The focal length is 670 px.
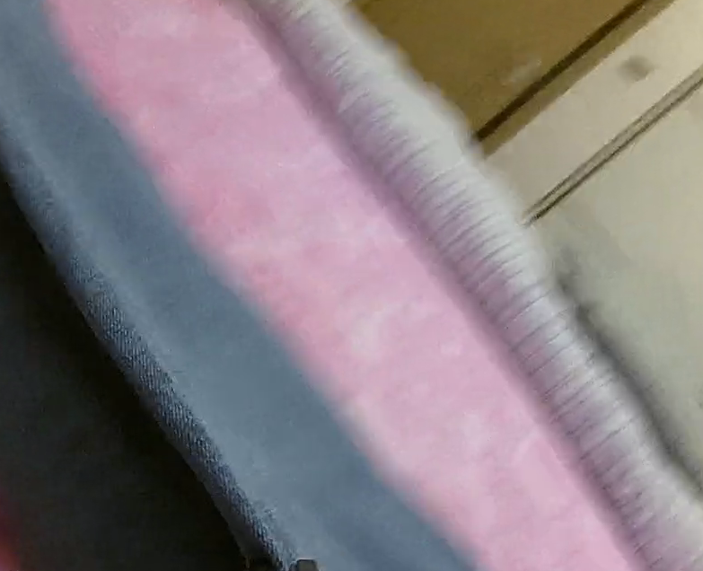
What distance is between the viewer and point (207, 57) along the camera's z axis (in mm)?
772

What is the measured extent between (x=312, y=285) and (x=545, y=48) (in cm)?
170.3

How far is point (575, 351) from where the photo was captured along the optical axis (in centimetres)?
82.6

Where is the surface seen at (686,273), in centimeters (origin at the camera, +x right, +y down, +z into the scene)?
(101.2, -7.7, 183.4)

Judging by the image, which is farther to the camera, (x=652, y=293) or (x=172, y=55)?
(x=652, y=293)

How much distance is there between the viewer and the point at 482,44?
1958 mm

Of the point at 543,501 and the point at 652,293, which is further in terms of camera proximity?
the point at 652,293

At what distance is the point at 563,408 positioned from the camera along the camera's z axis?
0.806 meters

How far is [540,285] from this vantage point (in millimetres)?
871

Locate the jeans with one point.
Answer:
(140, 298)

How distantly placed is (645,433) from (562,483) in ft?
0.639

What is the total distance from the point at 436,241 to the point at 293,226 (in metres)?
0.393

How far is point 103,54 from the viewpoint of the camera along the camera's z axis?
1.697ft

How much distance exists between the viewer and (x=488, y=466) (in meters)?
0.531

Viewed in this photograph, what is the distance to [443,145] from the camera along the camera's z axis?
99.8cm

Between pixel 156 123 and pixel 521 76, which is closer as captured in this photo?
pixel 156 123

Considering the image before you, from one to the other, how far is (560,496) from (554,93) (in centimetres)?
157.5

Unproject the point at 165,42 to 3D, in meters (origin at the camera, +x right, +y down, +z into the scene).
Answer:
(-0.198, -0.280, 0.691)
